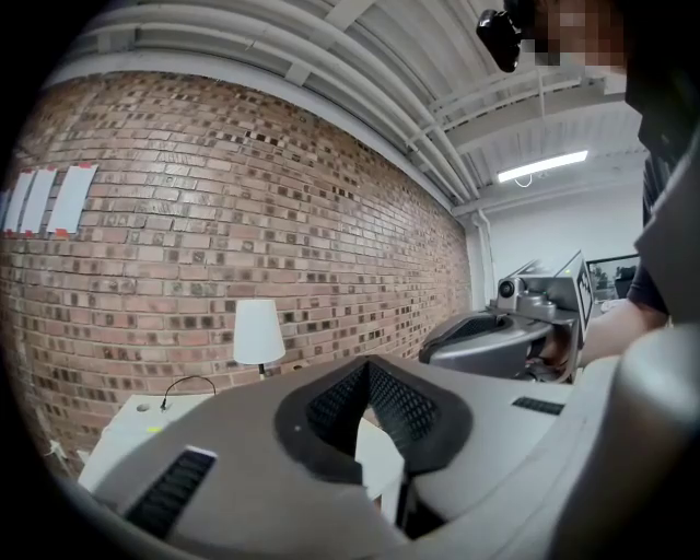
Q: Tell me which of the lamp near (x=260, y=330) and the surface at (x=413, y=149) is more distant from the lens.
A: The surface at (x=413, y=149)
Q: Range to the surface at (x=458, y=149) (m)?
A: 1.374 m
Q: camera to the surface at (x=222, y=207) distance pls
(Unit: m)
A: 0.530 m
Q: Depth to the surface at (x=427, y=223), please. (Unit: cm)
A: 172.0 cm
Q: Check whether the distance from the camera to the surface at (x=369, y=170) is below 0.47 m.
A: No
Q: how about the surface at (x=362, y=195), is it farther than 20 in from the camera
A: Yes
